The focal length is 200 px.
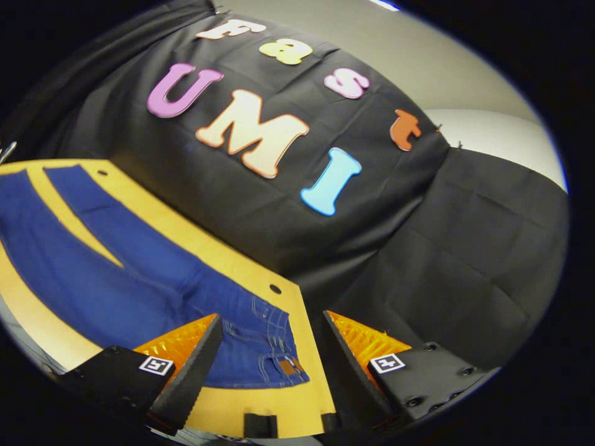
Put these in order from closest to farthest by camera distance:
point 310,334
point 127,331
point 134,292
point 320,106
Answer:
1. point 127,331
2. point 134,292
3. point 310,334
4. point 320,106

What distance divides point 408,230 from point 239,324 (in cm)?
88.4

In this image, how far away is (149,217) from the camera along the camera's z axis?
1.926 ft

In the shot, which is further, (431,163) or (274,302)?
(431,163)

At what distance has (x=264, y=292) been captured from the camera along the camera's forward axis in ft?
2.07

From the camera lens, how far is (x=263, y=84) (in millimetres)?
601

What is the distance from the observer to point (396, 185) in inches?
33.97

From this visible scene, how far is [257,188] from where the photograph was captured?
0.69 metres

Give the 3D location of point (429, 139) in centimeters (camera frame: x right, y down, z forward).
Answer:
(82.3, -57.0, 91.4)

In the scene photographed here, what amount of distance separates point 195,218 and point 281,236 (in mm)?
362

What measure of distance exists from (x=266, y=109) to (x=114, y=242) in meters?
0.71

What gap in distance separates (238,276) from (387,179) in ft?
2.59

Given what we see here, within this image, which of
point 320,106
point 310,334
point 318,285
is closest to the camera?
point 310,334

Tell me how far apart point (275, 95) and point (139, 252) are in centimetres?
77.2

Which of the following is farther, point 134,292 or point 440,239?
point 440,239

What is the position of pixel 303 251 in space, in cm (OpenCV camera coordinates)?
(2.6, 13.5, 83.6)

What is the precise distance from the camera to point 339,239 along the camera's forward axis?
858 millimetres

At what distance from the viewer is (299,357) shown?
1.292 feet

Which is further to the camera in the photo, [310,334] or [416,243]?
[416,243]

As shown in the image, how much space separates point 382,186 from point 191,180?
2.637 ft

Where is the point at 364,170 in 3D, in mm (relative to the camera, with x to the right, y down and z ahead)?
(295, -258, 805)

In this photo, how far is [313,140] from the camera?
0.71 meters

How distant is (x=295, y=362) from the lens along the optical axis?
364 millimetres
